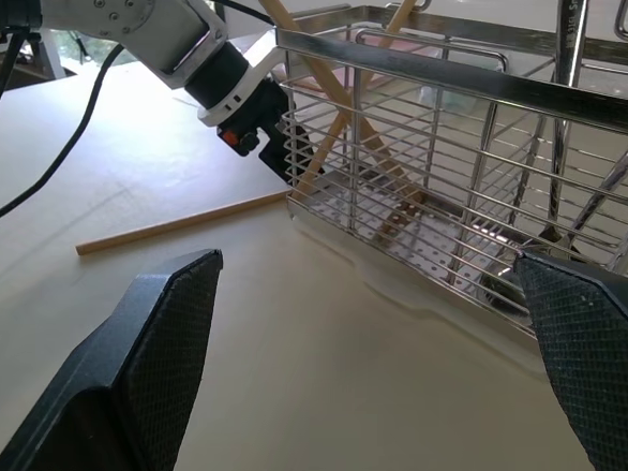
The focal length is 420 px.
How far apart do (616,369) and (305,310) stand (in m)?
0.199

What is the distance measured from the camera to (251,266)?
0.960 feet

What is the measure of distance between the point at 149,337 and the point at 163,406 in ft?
0.041

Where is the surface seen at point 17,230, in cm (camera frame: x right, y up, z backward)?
(-23.3, 0.4, -32.5)

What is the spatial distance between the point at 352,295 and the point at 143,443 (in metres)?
0.213

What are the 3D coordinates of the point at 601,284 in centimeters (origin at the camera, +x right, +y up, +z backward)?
(5.0, -0.9, -7.4)

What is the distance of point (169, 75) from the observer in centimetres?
28.9

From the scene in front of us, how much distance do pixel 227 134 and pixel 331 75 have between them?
10.9 centimetres

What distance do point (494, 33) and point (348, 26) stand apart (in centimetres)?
9.3

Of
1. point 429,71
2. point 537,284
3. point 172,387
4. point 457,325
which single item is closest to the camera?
point 172,387

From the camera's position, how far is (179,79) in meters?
0.292

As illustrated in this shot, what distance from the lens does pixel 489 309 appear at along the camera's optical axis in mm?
247

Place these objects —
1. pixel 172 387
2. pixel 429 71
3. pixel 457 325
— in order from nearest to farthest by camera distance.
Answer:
pixel 172 387 → pixel 429 71 → pixel 457 325

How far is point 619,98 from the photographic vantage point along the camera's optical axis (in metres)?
0.150

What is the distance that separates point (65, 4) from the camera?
22.9 cm

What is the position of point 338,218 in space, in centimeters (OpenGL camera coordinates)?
(1.8, 1.3, -32.4)

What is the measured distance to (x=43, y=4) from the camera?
223mm

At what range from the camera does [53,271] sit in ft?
0.939

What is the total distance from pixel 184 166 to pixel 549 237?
321mm

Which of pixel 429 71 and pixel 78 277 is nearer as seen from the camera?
pixel 429 71

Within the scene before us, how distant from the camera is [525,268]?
0.099 metres

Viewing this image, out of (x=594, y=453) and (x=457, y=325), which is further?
(x=457, y=325)
